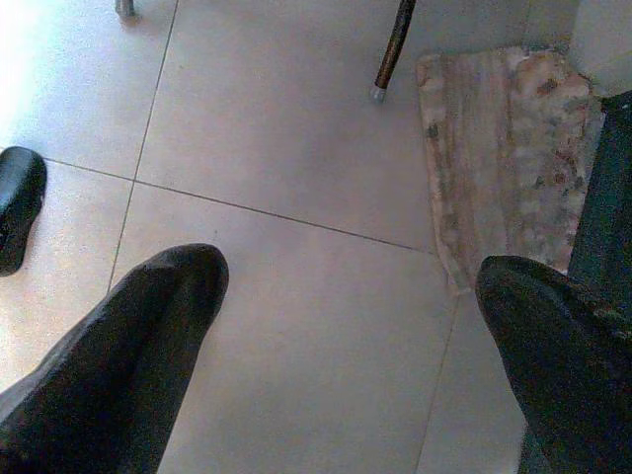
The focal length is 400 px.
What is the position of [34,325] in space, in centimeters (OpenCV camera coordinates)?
(-43.1, 14.3, 61.2)

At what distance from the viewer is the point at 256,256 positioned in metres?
0.652

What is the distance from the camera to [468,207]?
2.285 ft

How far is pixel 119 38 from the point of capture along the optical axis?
597 millimetres

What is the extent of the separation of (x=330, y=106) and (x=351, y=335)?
1.257 ft

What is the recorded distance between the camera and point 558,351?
0.070 m

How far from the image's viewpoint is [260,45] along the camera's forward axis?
0.625 metres

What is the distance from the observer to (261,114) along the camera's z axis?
634 mm

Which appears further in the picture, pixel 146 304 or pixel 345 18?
pixel 345 18

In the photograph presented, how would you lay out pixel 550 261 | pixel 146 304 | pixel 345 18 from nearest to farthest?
pixel 146 304 < pixel 345 18 < pixel 550 261

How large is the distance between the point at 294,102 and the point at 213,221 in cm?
23.0

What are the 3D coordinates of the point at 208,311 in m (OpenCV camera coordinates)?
(-0.024, 0.018, 0.088)

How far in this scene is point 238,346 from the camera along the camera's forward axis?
65.7 centimetres

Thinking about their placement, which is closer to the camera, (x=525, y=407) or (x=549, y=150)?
(x=525, y=407)

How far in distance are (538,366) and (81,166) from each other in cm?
67.4

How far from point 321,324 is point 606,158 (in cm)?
56.9

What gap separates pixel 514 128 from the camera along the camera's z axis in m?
0.691

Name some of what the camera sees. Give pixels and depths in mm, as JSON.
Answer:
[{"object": "tiled floor", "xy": [276, 147], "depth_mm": 641}]
